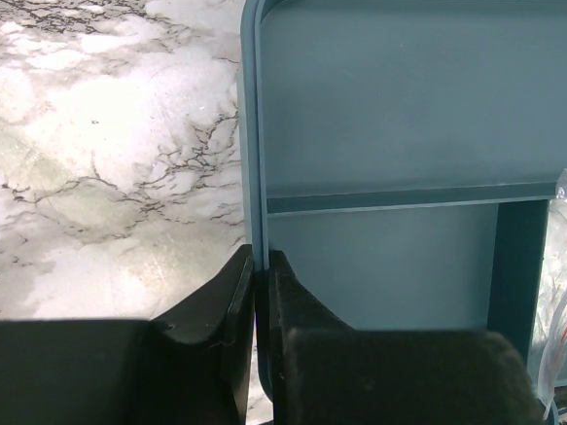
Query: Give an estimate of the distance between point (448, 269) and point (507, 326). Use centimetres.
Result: 4.3
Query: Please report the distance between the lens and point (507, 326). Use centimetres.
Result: 20.6
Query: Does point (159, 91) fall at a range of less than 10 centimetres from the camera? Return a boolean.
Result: False
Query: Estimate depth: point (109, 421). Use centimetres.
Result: 2.8
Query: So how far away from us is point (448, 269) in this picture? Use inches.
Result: 8.2
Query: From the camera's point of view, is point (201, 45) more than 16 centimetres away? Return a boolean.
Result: True
